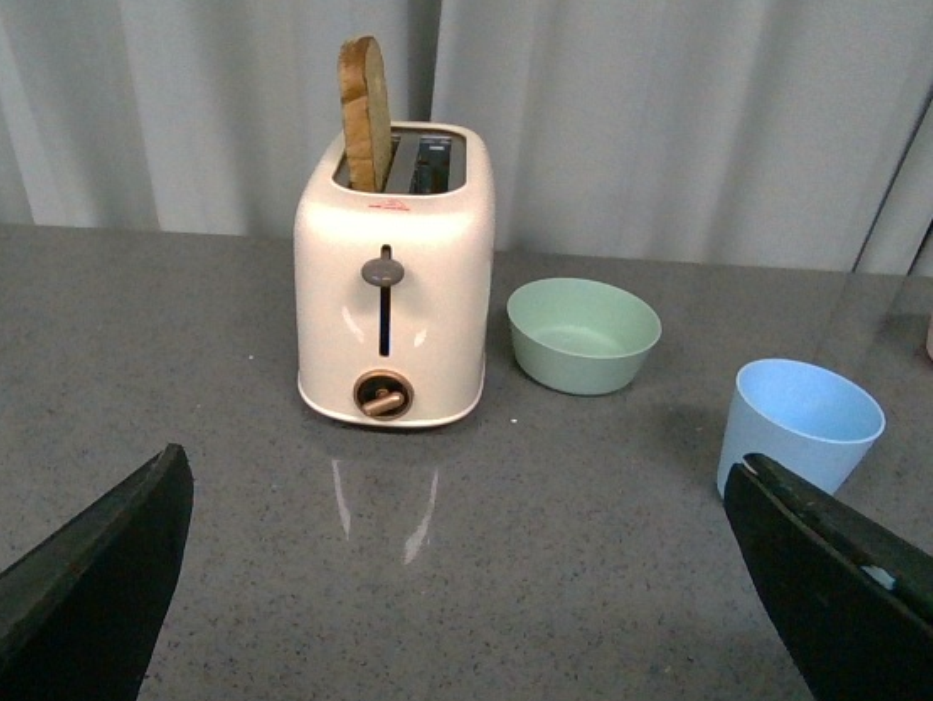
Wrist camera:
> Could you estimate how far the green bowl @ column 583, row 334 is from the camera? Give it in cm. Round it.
roughly 59cm
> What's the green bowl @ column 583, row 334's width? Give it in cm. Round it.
roughly 12cm
